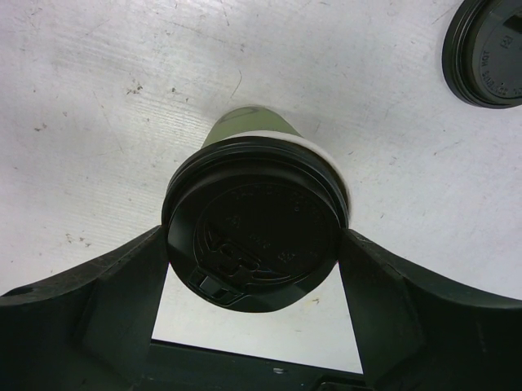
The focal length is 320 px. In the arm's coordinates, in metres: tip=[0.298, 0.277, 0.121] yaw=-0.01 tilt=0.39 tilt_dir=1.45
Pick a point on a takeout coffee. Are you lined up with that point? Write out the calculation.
Takeout coffee: pixel (255, 236)
Going straight down, the gripper lands at: (253, 234)
Gap right in the picture: about 0.001 m
Gap up in the picture: about 0.006 m
Picture right, in the arm's axes = (cos(yaw), sin(yaw)) = (cos(-0.01), sin(-0.01)) = (1.000, -0.010)
Picture up, in the arm's axes = (-sin(yaw), cos(yaw)) = (0.010, 1.000)
Move = gap right * picture right + gap up * picture up = 0.001 * (1.000, -0.010) + 0.006 * (0.010, 1.000) = (0.001, 0.006) m
Goal = tip + move = (0.298, 0.277) + (0.001, 0.006) = (0.299, 0.283) m
Length of the move = sqrt(0.001^2 + 0.006^2) = 0.006 m
Lined up (within 0.02 m)? 0.006 < 0.02, so yes
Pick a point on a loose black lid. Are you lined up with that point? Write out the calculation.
Loose black lid: pixel (485, 52)
Going straight down, the gripper lands at: (253, 234)
Gap right in the picture: about 0.154 m
Gap up in the picture: about 0.074 m
Picture right, in the arm's axes = (cos(yaw), sin(yaw)) = (cos(-0.01), sin(-0.01)) = (1.000, -0.010)
Picture up, in the arm's axes = (-sin(yaw), cos(yaw)) = (0.010, 1.000)
Move = gap right * picture right + gap up * picture up = 0.154 * (1.000, -0.010) + 0.074 * (0.010, 1.000) = (0.155, 0.072) m
Goal = tip + move = (0.298, 0.277) + (0.155, 0.072) = (0.453, 0.349) m
Length of the move = sqrt(0.155^2 + 0.072^2) = 0.171 m
Lined up (within 0.02 m)? 0.171 >= 0.02, so no
